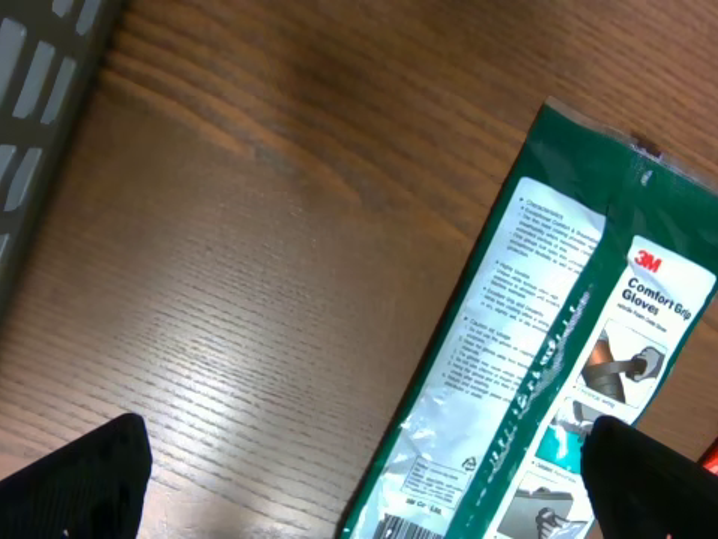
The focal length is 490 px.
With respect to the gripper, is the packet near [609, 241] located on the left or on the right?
Right.
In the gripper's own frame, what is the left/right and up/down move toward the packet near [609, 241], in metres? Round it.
Right by 0.13 metres, then down by 0.03 metres.
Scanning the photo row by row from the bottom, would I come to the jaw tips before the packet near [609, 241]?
Yes.
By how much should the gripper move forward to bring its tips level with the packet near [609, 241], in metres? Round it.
About 0.17 metres.
